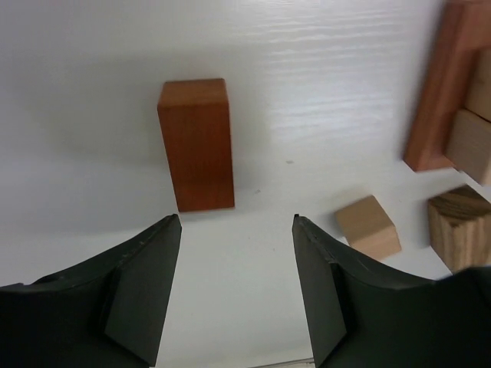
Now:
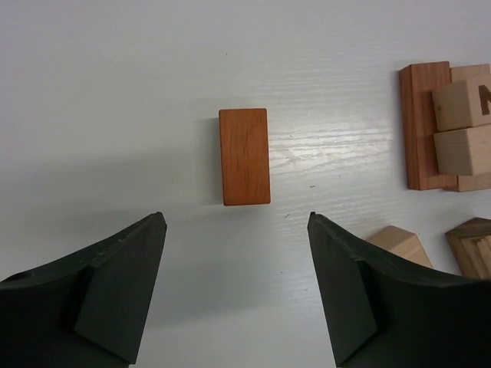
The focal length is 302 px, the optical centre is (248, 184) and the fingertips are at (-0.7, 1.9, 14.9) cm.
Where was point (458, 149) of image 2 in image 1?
[478, 151]
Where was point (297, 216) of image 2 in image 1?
[269, 192]
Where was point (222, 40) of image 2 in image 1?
out of view
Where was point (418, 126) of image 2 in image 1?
[444, 98]
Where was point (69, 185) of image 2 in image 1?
out of view
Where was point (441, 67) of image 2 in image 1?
out of view
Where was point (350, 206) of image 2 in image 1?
[330, 180]
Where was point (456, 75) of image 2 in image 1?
out of view
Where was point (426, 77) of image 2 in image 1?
[482, 25]
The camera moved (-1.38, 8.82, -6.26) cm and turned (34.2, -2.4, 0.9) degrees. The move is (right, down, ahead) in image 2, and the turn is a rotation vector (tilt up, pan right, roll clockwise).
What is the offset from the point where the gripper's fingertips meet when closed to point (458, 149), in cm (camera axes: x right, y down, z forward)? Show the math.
In image 1: (478, 151)
Lens distortion: small
Without the rotation = (478, 151) rotated by (-34.2, 2.4, -0.9) degrees = (530, 342)
Disparity in y = 342 − 149 = 193 px
Pixels from centre = 342 − 184 = 158 px
Depth = (focal length × move down − pixels from centre × move ahead) / disparity = (302 × 8.82 − 158 × (-6.26)) / 193 = (2663.64 − (-989.08)) / 193 = 3652.72 / 193 = 18.9 cm
Right of the camera ≈ 13.3 cm
Down from the camera ≈ -2.2 cm
Offset = (right, down, depth) − fingertips = (13.3, -2.2, 18.9) − (-0.7, 1.9, 14.9) = (14.0, -4.1, 4.0) cm
Would closing now pinch that exact spot? no
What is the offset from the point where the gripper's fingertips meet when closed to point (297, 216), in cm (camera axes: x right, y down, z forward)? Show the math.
In image 1: (269, 192)
Lens distortion: small
Without the rotation = (269, 192) rotated by (-34.2, 2.4, -0.9) degrees = (290, 401)
Disparity in y = 401 − 216 = 185 px
Pixels from centre = 401 − 184 = 217 px
Depth = (focal length × move down − pixels from centre × move ahead) / disparity = (302 × 8.82 − 217 × (-6.26)) / 185 = (2663.64 − (-1358.42)) / 185 = 4022.06 / 185 = 21.7 cm
Right of the camera = (x − centre x) × depth / focal length = (297 − 248) × 21.7 / 302 = 3.5 cm
Down from the camera = (y − centre y) × depth / focal length = (216 − 184) × 21.7 / 302 = 2.3 cm
Offset = (right, down, depth) − fingertips = (3.5, 2.3, 21.7) − (-0.7, 1.9, 14.9) = (4.2, 0.4, 6.8) cm
Would closing now pinch that exact spot? no
